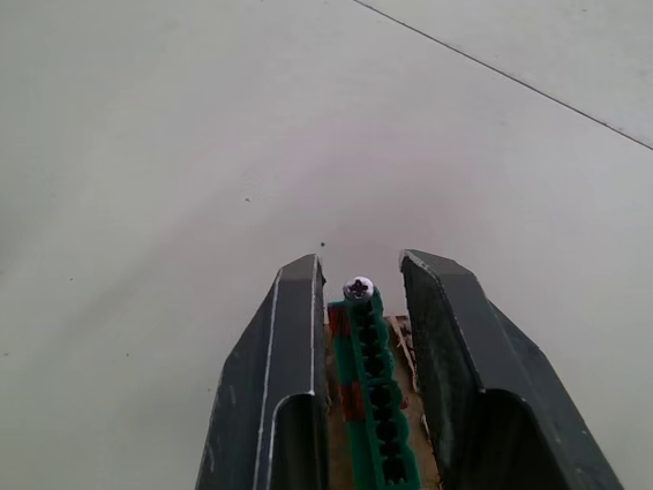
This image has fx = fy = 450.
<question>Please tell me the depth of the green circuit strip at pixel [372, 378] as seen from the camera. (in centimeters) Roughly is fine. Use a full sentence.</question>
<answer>The green circuit strip at pixel [372, 378] appears at a camera distance of 10 centimeters.</answer>
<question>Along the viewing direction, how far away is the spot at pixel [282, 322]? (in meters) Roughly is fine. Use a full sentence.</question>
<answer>The spot at pixel [282, 322] lies at roughly 0.07 meters from the camera.</answer>
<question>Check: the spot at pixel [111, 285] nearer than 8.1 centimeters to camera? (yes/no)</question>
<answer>no</answer>
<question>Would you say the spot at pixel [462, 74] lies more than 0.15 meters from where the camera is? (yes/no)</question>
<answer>yes</answer>
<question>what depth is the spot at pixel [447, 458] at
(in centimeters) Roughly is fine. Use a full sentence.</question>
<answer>From the viewpoint of this photo, the spot at pixel [447, 458] is 7 centimeters away.</answer>
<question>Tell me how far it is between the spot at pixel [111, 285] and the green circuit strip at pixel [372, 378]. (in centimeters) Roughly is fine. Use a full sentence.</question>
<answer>The 3D distance between the spot at pixel [111, 285] and the green circuit strip at pixel [372, 378] comes to 8 centimeters.</answer>
